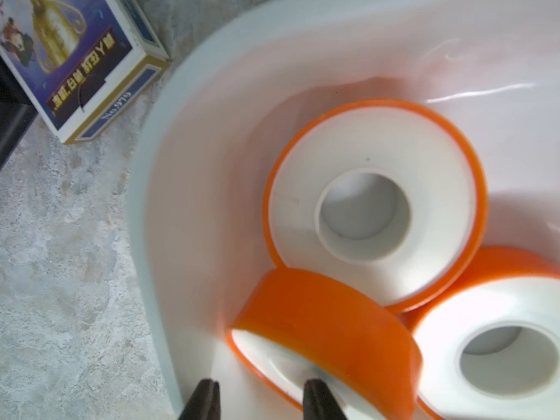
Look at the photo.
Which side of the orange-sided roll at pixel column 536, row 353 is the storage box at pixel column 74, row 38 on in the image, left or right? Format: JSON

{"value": "left"}

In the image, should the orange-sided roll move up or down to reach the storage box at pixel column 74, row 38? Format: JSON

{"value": "up"}

